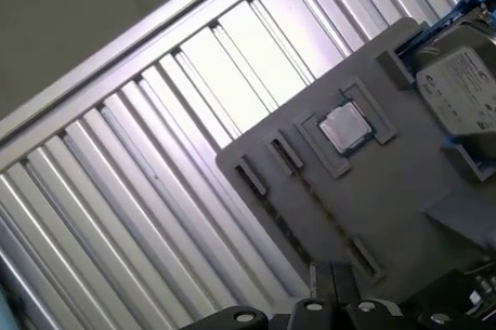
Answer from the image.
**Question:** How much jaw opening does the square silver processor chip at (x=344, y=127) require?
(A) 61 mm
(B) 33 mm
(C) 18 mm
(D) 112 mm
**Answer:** B

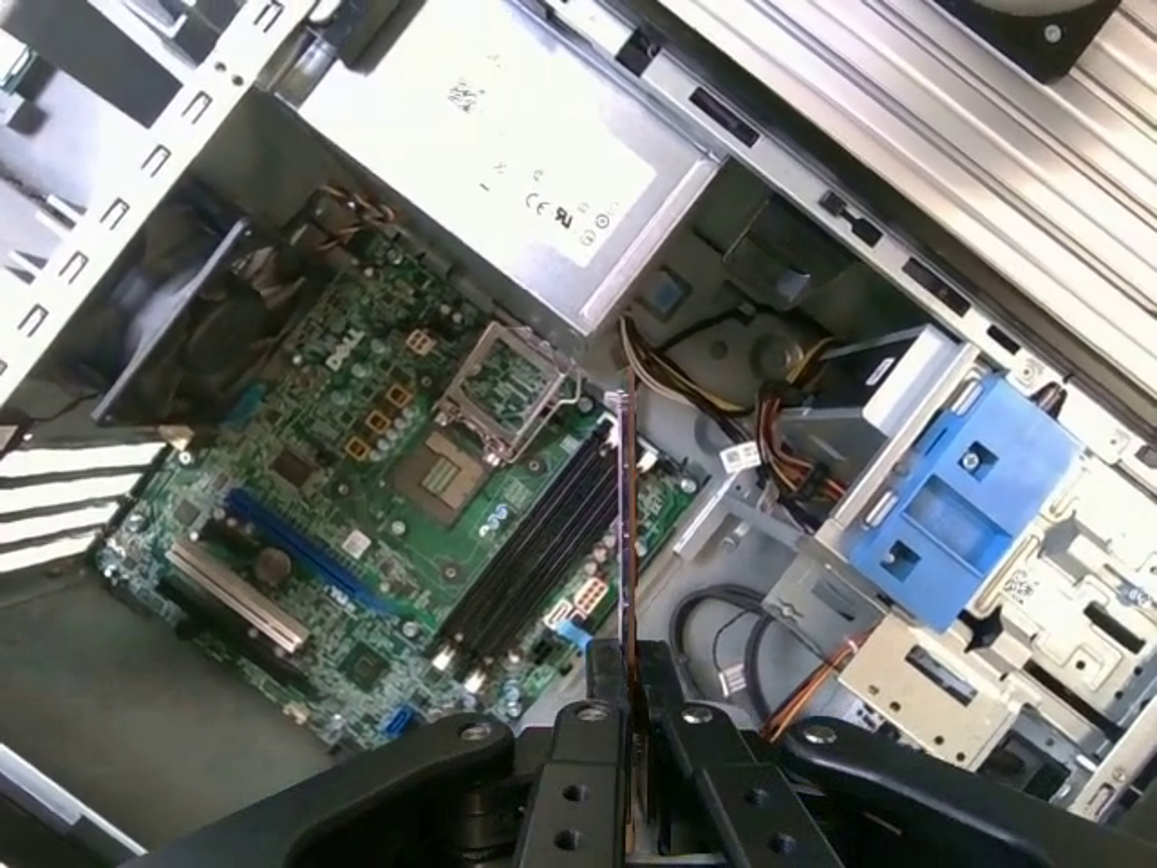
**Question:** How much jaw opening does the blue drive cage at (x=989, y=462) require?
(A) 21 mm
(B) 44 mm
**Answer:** B

